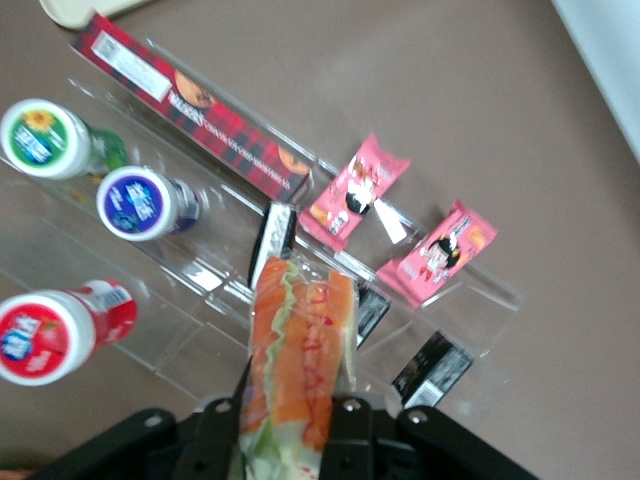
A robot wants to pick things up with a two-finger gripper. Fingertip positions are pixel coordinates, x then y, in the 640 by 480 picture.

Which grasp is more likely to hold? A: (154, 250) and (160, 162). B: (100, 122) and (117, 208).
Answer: A

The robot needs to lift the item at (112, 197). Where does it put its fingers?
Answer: [[145, 251], [156, 159]]

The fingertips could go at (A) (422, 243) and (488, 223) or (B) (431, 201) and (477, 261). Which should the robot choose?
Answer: B

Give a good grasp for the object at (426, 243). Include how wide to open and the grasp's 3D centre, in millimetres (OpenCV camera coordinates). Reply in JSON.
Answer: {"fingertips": [[411, 229], [464, 269]], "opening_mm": 75, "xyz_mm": [126, 10, 427]}

